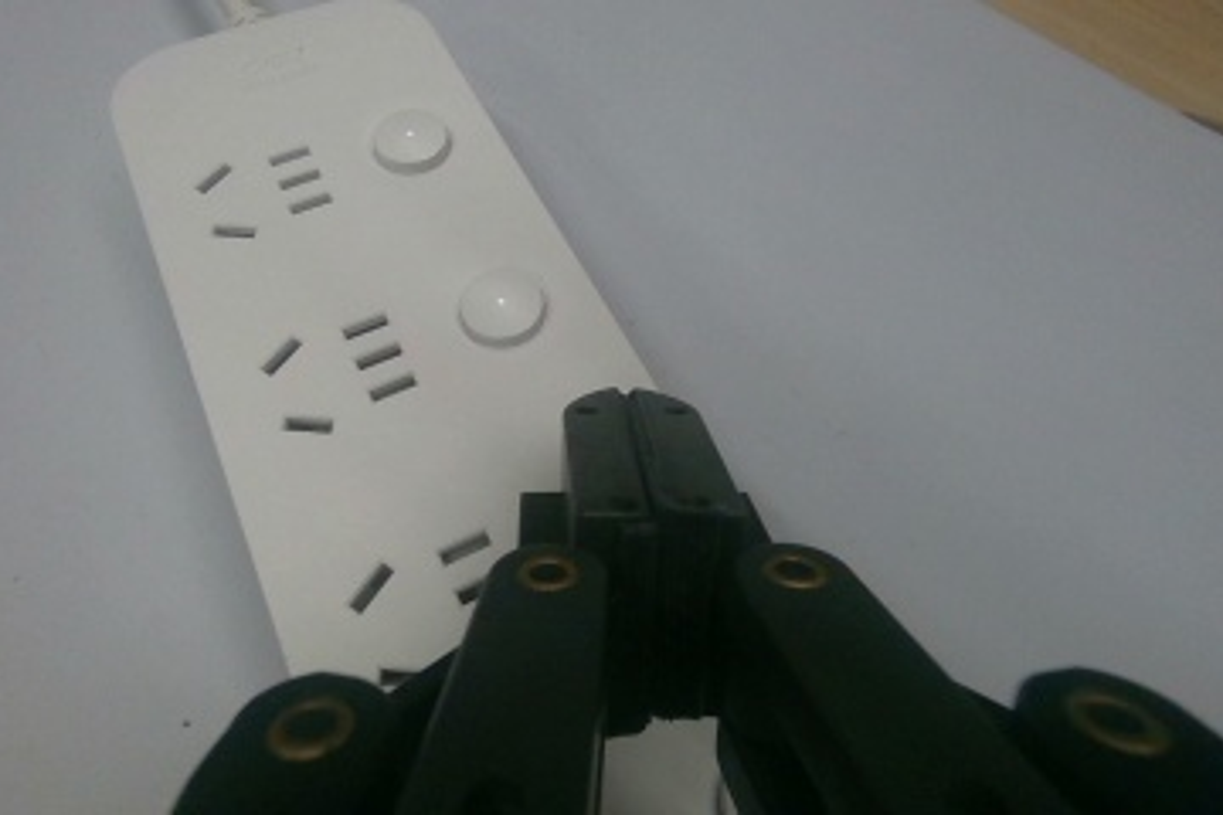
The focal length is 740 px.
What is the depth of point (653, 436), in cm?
8.9
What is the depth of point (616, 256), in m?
0.17
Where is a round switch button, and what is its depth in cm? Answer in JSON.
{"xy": [409, 137], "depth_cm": 13.5}
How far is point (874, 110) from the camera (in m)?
0.19
